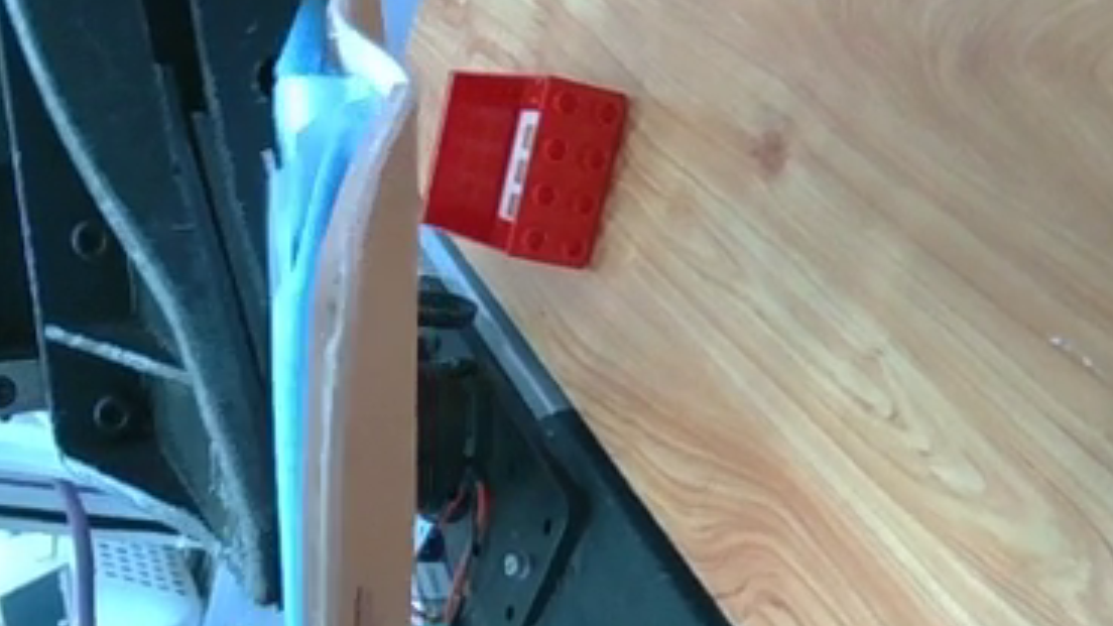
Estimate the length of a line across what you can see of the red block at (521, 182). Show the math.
Physical size ≈ 6.2 cm
Edges: (506, 250), (545, 76)
Apparent size = √((545 - 506)² + (250 - 76)²) = 178 px
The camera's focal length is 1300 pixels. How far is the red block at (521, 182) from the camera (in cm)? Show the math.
Distance from the camera = focal length × physical size / apparent size = 1300 × 6.2 / 178 = 45.3 cm
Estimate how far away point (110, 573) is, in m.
0.929
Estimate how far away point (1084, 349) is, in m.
0.273
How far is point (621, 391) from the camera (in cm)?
44.7
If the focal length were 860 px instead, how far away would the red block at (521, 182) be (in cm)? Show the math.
Distance from the camera = focal length × physical size / apparent size = 860 × 6.2 / 178 = 30.0 cm
